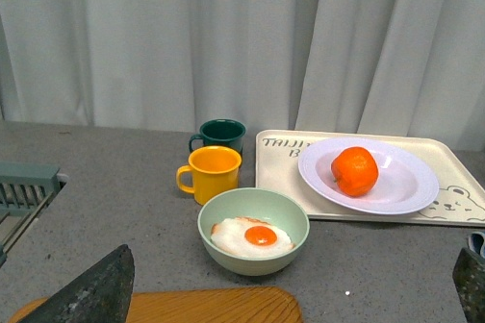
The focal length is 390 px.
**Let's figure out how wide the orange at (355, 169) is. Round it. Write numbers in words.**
Seven centimetres

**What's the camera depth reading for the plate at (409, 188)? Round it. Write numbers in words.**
Sixty-three centimetres

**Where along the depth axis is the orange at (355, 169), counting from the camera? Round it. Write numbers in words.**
Fifty-seven centimetres

